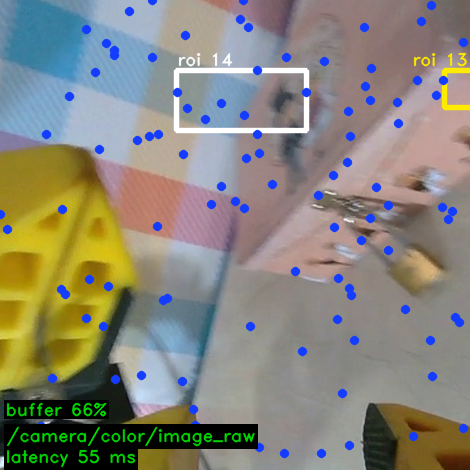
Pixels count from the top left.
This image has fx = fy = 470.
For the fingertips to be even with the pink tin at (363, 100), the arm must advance 223 mm.
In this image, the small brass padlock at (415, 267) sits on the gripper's right.
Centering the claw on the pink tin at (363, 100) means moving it 51 mm right and 33 mm up.
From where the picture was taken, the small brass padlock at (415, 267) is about 305 mm away.
